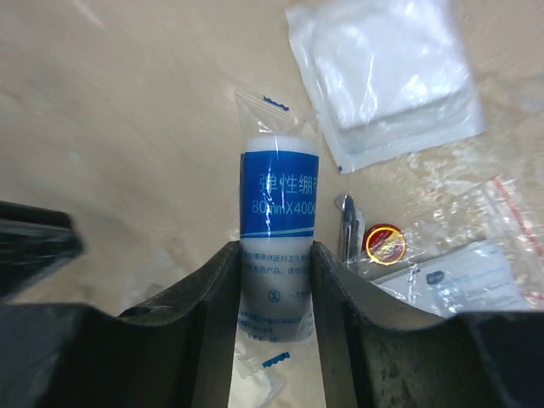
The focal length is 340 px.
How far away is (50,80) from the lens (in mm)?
260

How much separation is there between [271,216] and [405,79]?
0.122m

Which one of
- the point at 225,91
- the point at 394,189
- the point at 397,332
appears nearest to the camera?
the point at 397,332

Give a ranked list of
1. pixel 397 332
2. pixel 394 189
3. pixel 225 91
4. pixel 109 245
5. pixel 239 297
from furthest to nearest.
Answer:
pixel 109 245 > pixel 225 91 > pixel 394 189 > pixel 239 297 > pixel 397 332

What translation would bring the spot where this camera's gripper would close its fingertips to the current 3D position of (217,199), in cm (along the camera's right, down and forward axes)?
(-4.1, -2.5, 8.3)

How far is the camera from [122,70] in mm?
247

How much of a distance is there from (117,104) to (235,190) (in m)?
0.114

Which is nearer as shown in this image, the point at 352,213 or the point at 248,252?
the point at 248,252

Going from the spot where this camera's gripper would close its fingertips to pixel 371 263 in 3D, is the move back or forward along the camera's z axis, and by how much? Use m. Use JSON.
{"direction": "forward", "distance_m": 0.059}

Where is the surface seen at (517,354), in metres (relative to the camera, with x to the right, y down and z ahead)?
(0.022, 0.013, 0.031)

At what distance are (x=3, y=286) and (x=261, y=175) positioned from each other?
12.3 cm

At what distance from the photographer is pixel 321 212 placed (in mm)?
217

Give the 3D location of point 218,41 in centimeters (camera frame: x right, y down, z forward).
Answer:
(-4.2, -11.7, 23.1)

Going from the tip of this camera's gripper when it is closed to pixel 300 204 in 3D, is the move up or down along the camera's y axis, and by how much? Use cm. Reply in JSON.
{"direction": "up", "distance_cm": 2.0}

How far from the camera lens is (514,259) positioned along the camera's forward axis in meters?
0.193

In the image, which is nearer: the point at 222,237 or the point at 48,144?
the point at 222,237

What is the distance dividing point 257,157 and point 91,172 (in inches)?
7.17

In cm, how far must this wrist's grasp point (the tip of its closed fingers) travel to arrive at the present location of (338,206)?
7.9

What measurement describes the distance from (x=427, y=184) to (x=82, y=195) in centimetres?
24.8

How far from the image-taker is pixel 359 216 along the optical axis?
0.695ft

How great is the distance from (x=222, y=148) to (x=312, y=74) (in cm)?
7.7

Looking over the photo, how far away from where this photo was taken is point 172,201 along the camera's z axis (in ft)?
0.786

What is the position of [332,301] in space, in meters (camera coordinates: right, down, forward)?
(0.014, 0.024, 0.086)

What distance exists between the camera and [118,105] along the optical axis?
24.8 cm

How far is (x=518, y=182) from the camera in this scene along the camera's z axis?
193 mm

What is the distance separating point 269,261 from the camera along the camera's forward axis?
13.0cm

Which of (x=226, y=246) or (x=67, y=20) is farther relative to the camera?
(x=67, y=20)
